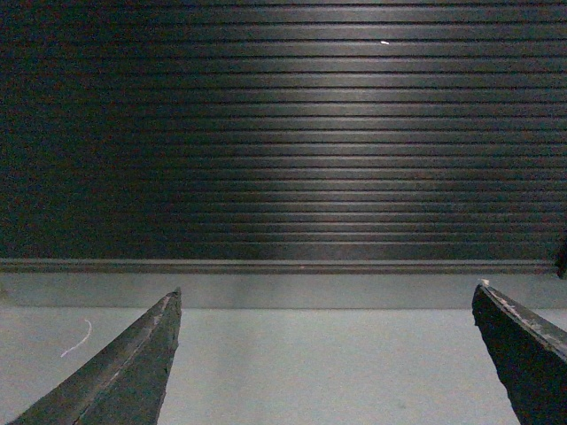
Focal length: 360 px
Tell me the distance from the viewpoint to pixel (101, 265).
29 in
Find the depth of pixel (309, 219).
27 in
How far away from the viewer does pixel (98, 232) sit?
28 in
Range to pixel (290, 65)?
22 in
